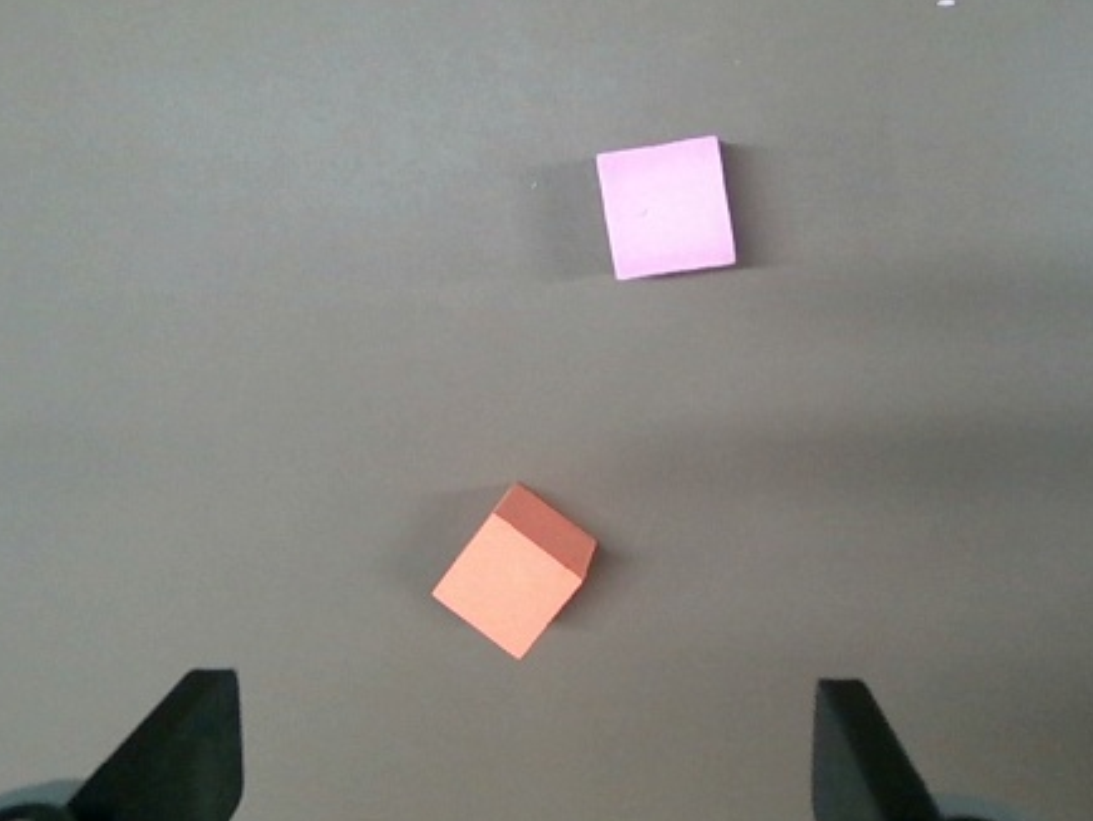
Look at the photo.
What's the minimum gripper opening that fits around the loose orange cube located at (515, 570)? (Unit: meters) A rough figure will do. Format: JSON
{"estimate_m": 0.06}
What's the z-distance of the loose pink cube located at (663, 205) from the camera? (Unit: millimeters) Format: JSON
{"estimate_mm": 479}
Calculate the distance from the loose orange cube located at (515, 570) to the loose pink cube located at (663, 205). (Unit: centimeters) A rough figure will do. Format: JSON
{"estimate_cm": 21}
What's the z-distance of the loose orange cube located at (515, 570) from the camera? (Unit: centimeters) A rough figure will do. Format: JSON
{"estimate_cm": 52}
